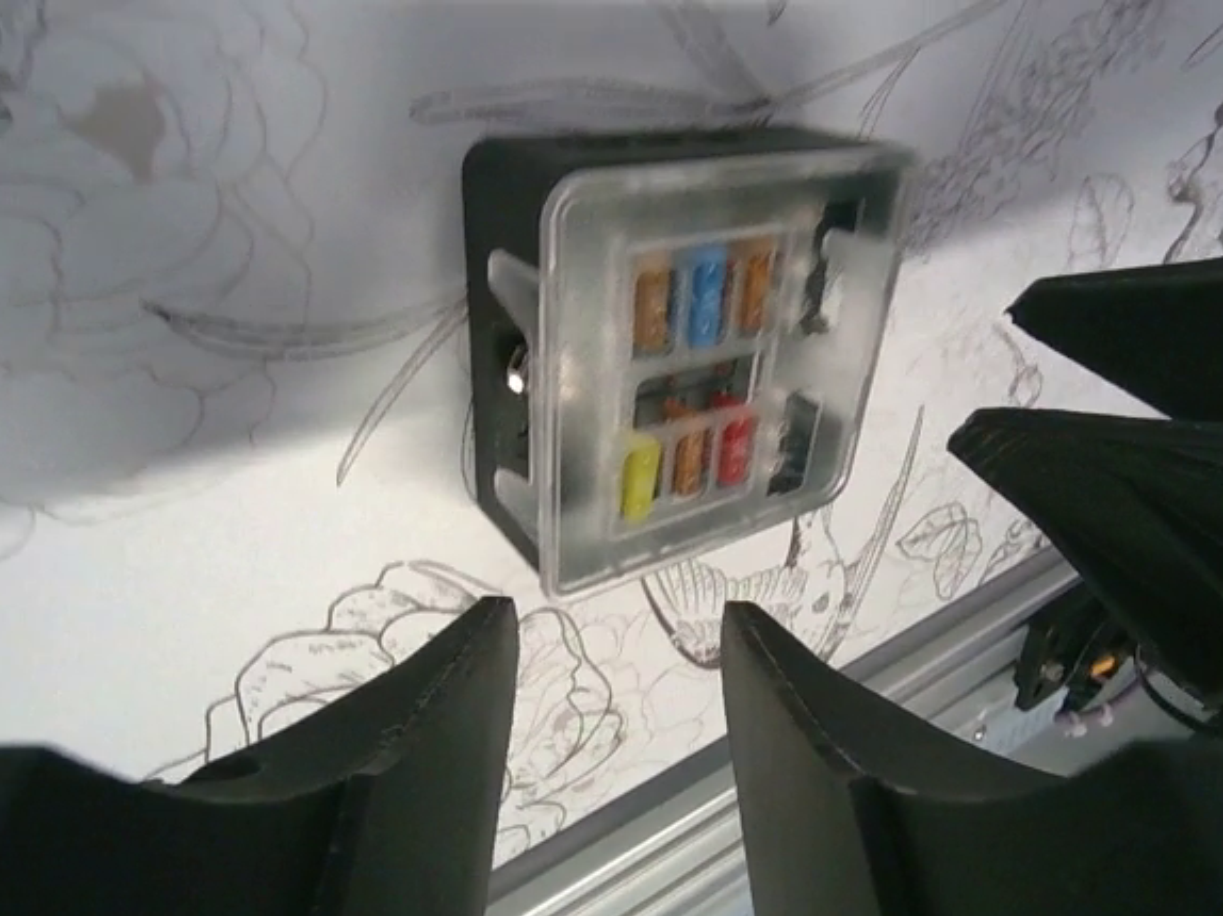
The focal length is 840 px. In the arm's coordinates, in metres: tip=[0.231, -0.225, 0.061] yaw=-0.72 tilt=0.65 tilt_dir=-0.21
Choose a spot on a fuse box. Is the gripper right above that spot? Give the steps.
Fuse box: at (678, 288)
Spot straight below the gripper: (525, 548)
Offset right in the image ≈ 0.032 m
Offset up in the image ≈ 0.048 m
Image right, in the arm's axes = (cos(yaw), sin(yaw)) = (cos(-0.72), sin(-0.72)) = (0.752, -0.659)
Image up, in the arm's axes = (-sin(yaw), cos(yaw)) = (0.659, 0.752)
Move = offset right × image right + offset up × image up = 0.032 × (0.752, -0.659) + 0.048 × (0.659, 0.752) = (0.056, 0.015) m
New position = tip + move = (0.231, -0.225) + (0.056, 0.015) = (0.287, -0.210) m
Distance to move = √(0.056² + 0.015²) = 0.058 m
Lined up (within 0.02 m)? 0.058 ≥ 0.02, so no
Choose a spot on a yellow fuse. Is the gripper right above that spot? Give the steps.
Yellow fuse: at (646, 452)
Spot straight below the gripper: (525, 548)
Offset right in the image ≈ 0.025 m
Offset up in the image ≈ 0.017 m
Image right, in the arm's axes = (cos(yaw), sin(yaw)) = (cos(-0.72), sin(-0.72)) = (0.752, -0.659)
Image up, in the arm's axes = (-sin(yaw), cos(yaw)) = (0.659, 0.752)
Move = offset right × image right + offset up × image up = 0.025 × (0.752, -0.659) + 0.017 × (0.659, 0.752) = (0.030, -0.004) m
New position = tip + move = (0.231, -0.225) + (0.030, -0.004) = (0.261, -0.229) m
Distance to move = √(0.030² + (-0.004)²) = 0.030 m
Lined up (within 0.02 m)? 0.030 ≥ 0.02, so no
